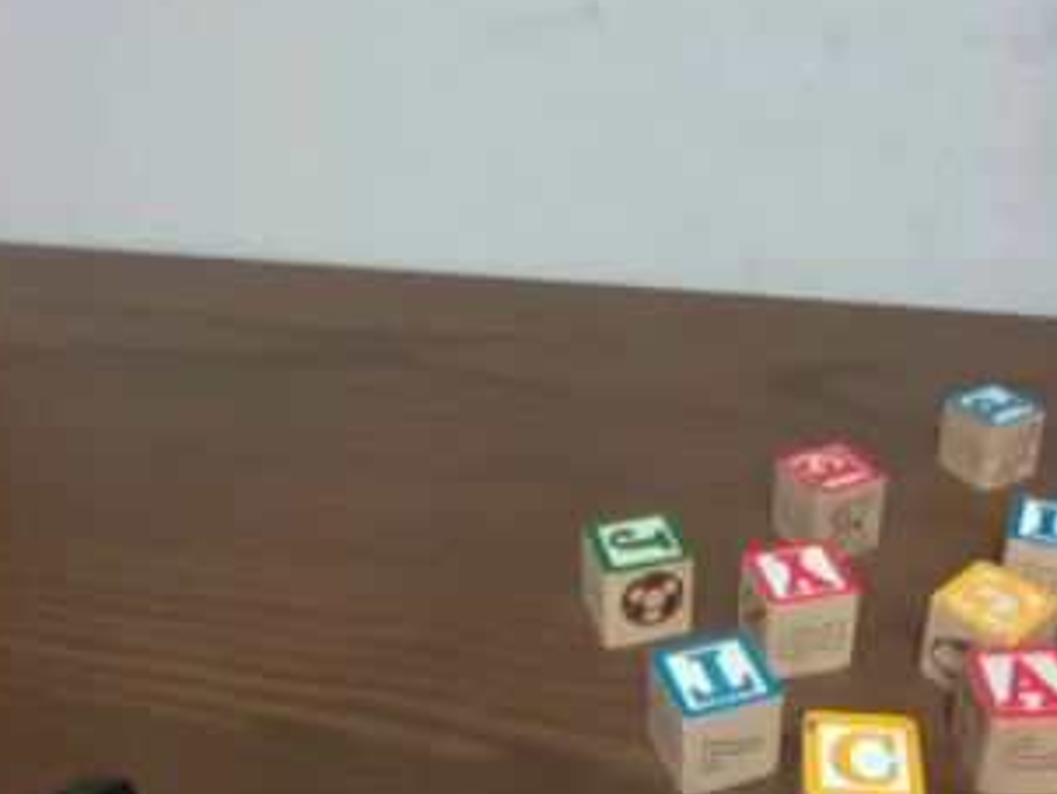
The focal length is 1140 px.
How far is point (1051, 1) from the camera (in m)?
0.535
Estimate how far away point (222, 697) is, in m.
0.346
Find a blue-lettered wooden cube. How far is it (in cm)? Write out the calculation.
Location: (719, 690)
Edge pixels: (695, 638), (736, 782)
Size in pixels = sqrt((736 - 695)^2 + (782 - 638)^2) = 150 px
Physical size: about 4.2 cm
Depth = focal length * physical size / size in pixels = 1140 * 4.2 / 150 = 31.9 cm
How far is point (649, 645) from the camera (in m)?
0.371
